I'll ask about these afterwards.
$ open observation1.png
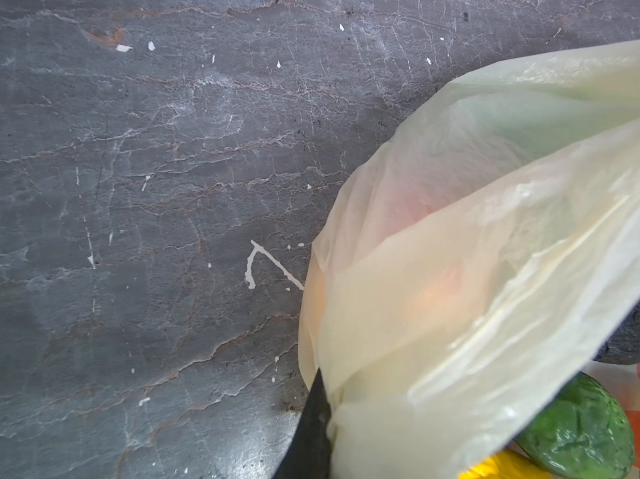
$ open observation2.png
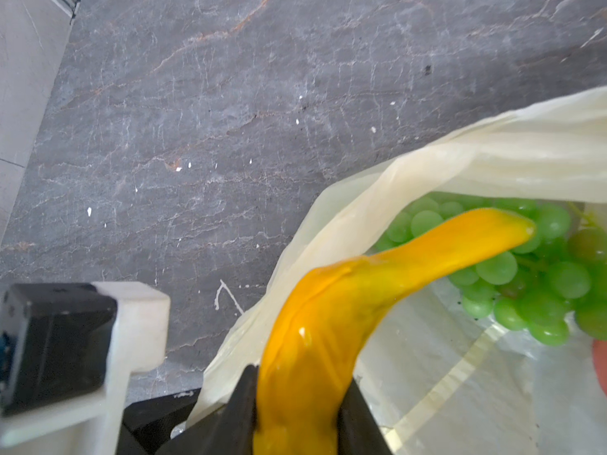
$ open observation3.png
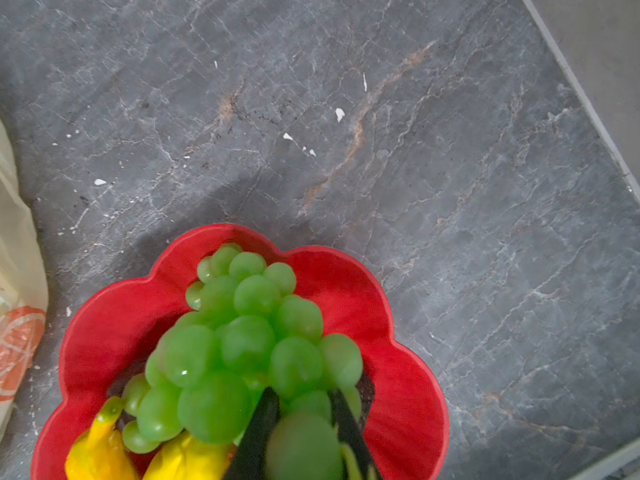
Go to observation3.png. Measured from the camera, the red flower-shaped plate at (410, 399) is 188 mm away.
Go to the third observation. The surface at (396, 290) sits 230 mm from the camera.
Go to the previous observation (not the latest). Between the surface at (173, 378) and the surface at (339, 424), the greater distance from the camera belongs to the surface at (173, 378).
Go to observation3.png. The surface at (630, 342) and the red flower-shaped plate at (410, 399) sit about 193 mm from each other.
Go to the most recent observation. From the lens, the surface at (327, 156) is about 235 mm away.
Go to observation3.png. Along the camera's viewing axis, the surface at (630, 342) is 237 mm out.
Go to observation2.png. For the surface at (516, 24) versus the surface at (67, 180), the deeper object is the surface at (67, 180).
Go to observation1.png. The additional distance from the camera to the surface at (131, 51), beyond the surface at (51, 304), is 23 mm.
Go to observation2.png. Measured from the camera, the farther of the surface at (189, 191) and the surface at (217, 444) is the surface at (189, 191).
